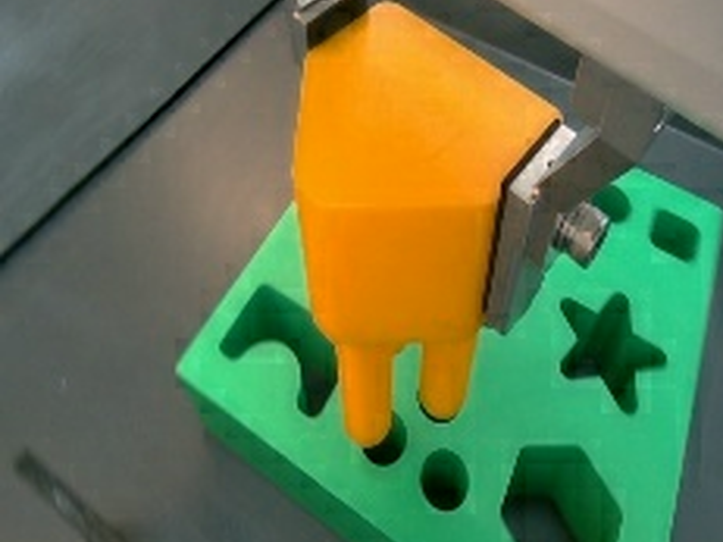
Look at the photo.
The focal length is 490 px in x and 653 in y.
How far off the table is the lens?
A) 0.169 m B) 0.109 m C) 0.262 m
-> C)
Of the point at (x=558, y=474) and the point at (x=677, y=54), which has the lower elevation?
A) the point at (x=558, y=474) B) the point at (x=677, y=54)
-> A)
